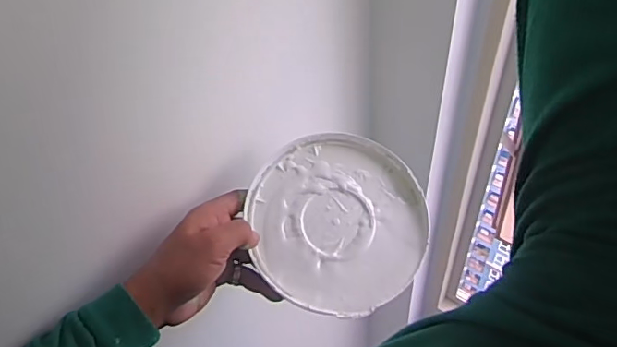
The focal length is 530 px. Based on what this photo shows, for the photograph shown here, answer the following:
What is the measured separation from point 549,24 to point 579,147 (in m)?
0.056

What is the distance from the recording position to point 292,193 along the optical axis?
508 millimetres

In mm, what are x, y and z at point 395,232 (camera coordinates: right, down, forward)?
(84, 56, 504)

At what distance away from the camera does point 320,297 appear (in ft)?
1.549

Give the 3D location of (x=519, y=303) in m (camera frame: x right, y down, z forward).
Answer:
(0.085, 0.052, 0.212)

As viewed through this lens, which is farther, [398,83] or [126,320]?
[398,83]

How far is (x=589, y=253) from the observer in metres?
0.198

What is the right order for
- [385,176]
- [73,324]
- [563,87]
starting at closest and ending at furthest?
[563,87] < [73,324] < [385,176]

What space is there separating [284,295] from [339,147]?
0.512 ft

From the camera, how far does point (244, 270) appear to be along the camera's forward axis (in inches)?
19.46

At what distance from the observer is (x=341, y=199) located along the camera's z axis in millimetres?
511

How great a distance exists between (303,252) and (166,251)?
12.5cm

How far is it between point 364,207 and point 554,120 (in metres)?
0.299

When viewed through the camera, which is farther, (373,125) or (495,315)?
(373,125)

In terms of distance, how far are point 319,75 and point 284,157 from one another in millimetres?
136

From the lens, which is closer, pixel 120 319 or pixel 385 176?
pixel 120 319

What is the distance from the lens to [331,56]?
0.607m

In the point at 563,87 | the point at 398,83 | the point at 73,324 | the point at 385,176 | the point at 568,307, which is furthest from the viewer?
the point at 398,83

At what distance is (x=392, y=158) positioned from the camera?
52.4cm

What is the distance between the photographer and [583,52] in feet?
0.694

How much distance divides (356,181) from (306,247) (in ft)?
0.276

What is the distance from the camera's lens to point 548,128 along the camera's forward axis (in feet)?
0.732

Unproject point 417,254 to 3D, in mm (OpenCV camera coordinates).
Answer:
(102, 75, 492)
